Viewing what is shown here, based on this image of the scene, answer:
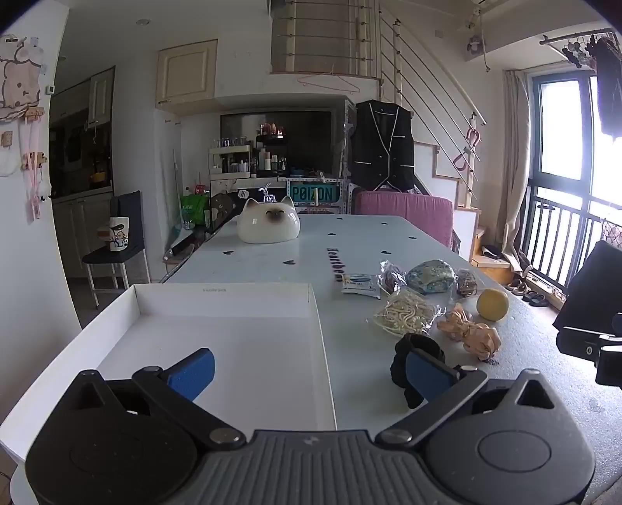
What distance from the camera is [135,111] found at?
164.3 centimetres

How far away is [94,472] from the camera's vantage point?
41 millimetres

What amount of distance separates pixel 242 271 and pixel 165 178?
198.0 cm

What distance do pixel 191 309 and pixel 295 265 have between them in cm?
27.1

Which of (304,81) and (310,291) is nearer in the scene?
(310,291)

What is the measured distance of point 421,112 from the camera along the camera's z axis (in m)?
1.80

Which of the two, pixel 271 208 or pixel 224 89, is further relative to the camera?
pixel 224 89

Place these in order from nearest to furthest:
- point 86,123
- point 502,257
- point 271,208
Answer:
1. point 271,208
2. point 86,123
3. point 502,257

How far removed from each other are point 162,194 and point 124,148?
0.52m

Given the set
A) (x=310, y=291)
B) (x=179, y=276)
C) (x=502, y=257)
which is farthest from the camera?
(x=502, y=257)

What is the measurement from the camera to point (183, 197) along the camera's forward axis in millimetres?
2301

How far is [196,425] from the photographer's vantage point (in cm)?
6.6

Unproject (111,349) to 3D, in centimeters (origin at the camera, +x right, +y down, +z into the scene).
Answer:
(-25.9, 8.6, 30.8)

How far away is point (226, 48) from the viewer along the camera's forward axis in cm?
151.0

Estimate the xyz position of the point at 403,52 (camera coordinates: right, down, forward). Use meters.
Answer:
(0.711, -1.760, 1.594)

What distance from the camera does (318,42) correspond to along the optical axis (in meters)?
1.64

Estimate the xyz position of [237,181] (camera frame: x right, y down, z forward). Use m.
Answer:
(-0.549, -0.775, 2.052)

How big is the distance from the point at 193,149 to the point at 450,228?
89.56 inches

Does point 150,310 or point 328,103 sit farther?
point 328,103

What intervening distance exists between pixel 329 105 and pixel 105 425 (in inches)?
97.63

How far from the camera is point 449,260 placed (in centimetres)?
67.7

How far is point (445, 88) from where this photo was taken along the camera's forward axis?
1.72 metres

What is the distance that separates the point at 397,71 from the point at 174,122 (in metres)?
1.85
